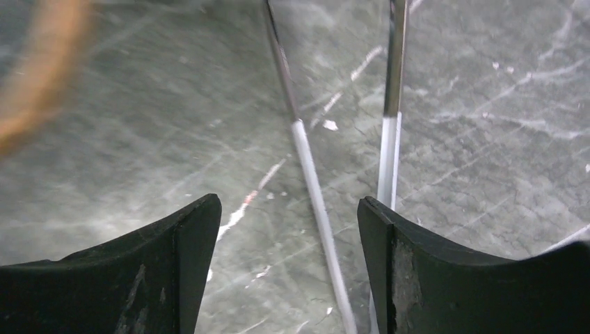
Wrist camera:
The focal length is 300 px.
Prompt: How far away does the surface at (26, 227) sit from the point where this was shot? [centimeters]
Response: 18.6

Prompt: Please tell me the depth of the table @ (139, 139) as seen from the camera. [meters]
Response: 0.193

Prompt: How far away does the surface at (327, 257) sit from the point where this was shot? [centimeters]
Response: 19.3

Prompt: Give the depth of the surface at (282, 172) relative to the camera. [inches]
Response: 7.7

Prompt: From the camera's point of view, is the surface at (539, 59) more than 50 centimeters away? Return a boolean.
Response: false

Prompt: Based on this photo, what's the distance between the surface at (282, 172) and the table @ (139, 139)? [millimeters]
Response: 94

